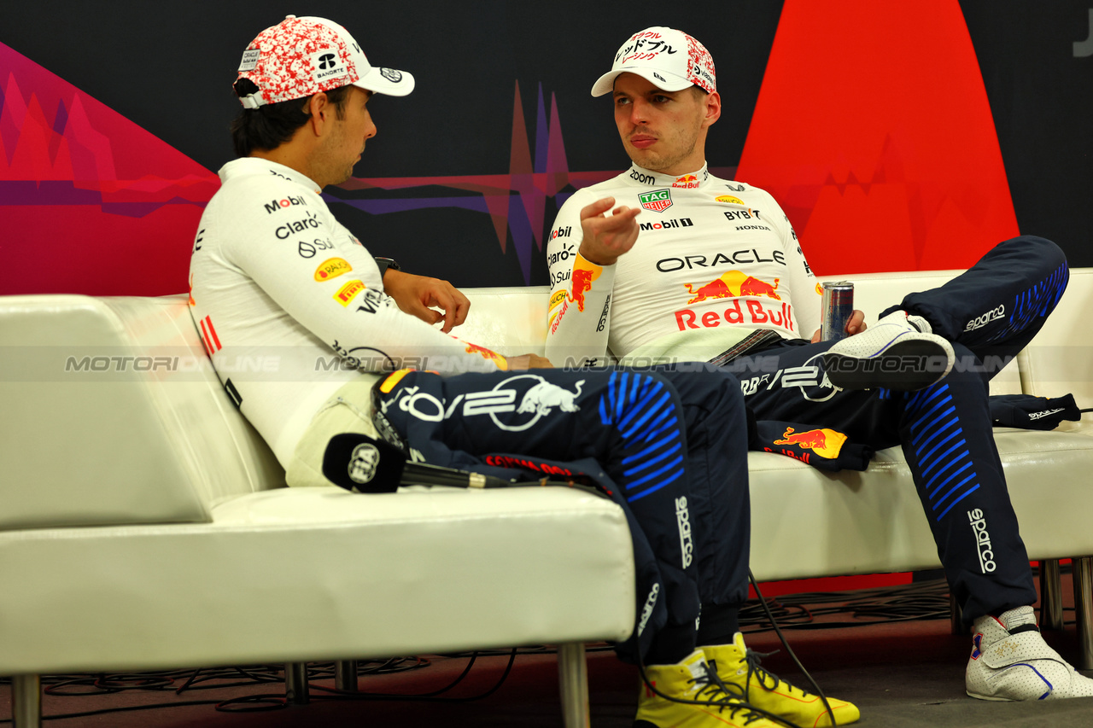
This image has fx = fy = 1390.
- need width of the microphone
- 0.2ft
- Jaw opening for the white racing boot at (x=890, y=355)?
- 0.3ft
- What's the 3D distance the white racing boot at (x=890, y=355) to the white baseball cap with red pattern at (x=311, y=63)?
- 3.0ft
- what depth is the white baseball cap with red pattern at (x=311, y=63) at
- 6.6ft
